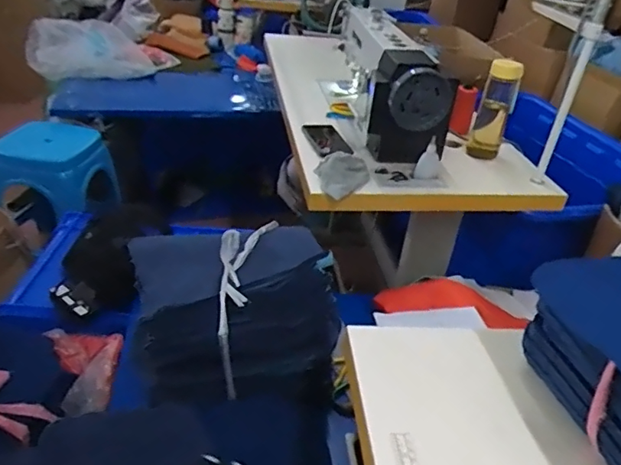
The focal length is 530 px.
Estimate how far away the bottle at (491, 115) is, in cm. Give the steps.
Endpoints: (510, 59), (479, 158)
Actual size ≈ 23.0 cm
Apparent size = √((510 − 479)² + (158 − 59)²) = 104 px
Depth = focal length × actual size / apparent size = 530 × 23.0 / 104 = 117.2 cm
